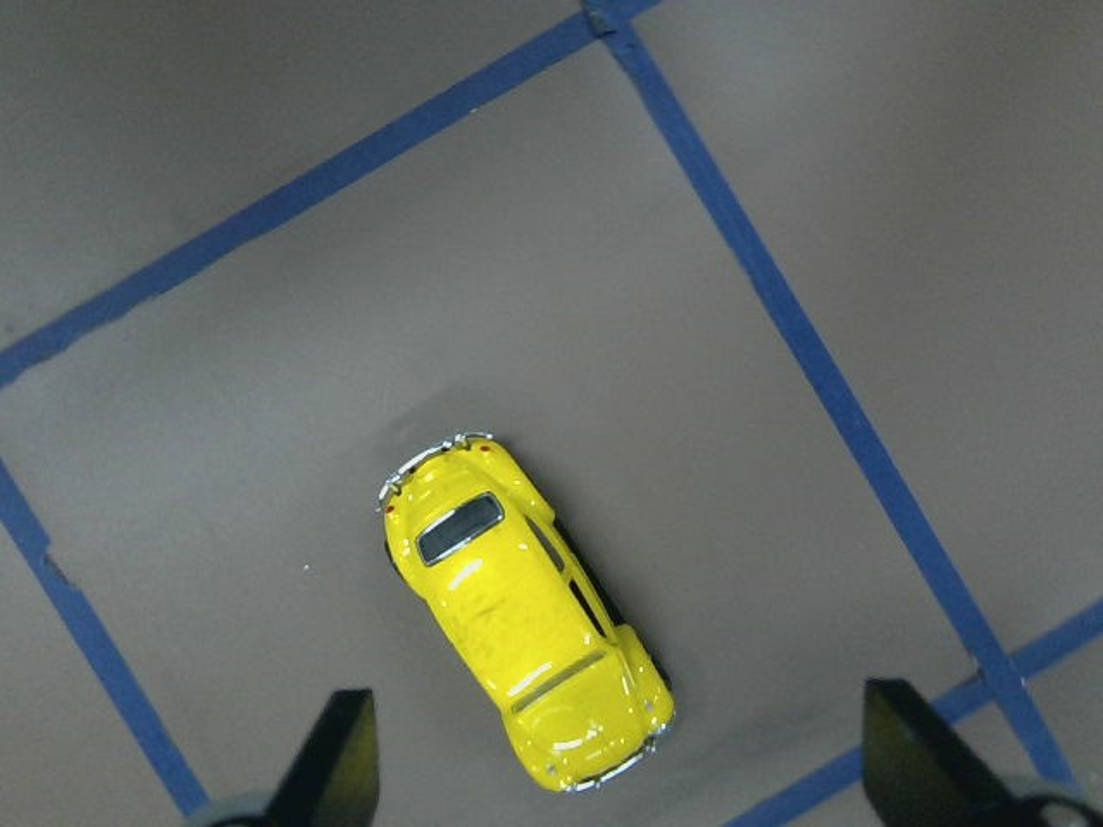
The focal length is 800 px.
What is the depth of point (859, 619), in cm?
25.2
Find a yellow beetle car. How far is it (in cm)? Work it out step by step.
Pixel: (476, 541)
Edges: (458, 652), (585, 570)
Span in the image = √((585 - 458)² + (652 - 570)²) = 151 px
Real span ≈ 4.4 cm
Distance = focal length · real span / span in the image = 800 · 4.4 / 151 = 23.3 cm
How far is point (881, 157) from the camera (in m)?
0.251
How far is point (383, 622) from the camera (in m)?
0.252
